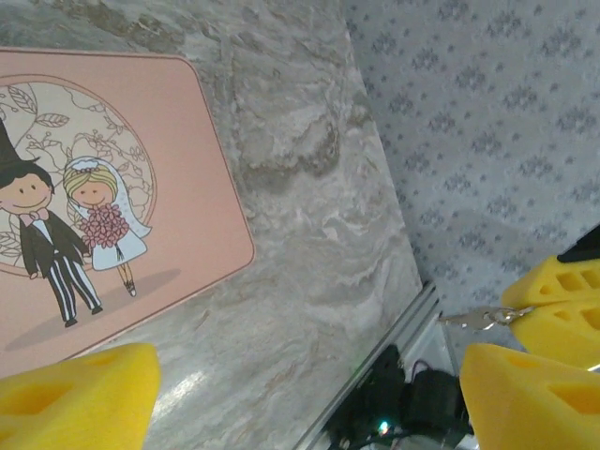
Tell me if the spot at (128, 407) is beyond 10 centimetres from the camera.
no

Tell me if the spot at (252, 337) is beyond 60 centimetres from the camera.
no

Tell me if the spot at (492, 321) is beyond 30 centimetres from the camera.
no

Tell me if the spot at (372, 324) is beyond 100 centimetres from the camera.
no

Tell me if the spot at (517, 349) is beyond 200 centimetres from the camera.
no

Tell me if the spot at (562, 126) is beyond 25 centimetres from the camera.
yes

